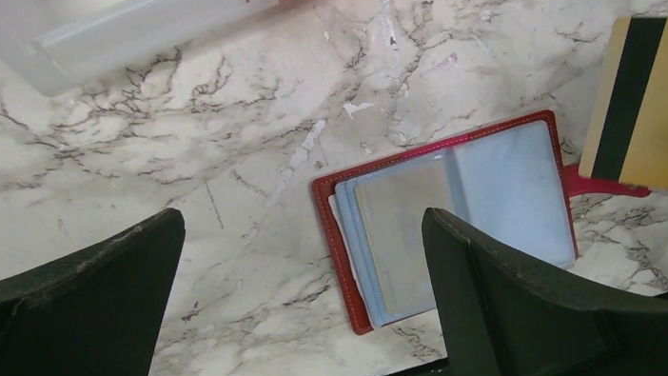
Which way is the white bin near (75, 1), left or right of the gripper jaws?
left
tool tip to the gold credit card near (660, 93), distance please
about 0.175m
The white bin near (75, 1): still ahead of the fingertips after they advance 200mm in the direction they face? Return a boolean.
false
